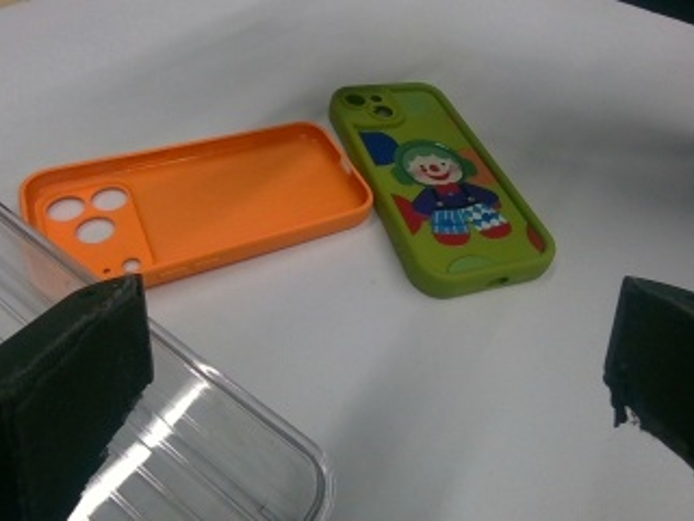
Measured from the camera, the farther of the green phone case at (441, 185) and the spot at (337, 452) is the green phone case at (441, 185).
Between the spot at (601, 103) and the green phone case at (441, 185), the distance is 18.7 cm.
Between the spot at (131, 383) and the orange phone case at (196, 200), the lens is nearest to the spot at (131, 383).
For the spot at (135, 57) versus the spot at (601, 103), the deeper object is the spot at (601, 103).
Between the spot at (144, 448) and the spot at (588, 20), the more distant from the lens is the spot at (588, 20).
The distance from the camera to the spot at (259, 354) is 18.6 cm.
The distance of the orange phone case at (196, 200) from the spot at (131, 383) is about 16.4 cm.
